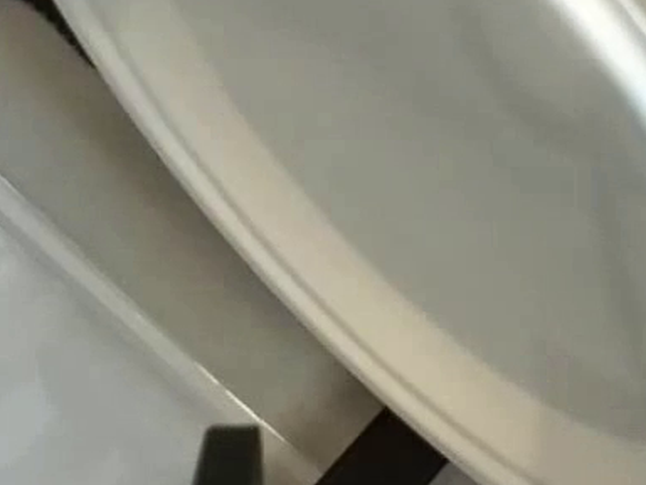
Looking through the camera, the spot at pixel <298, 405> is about 38.8 cm away.
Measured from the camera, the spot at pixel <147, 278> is 39.5 cm away.
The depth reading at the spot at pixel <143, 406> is 38.3 cm.
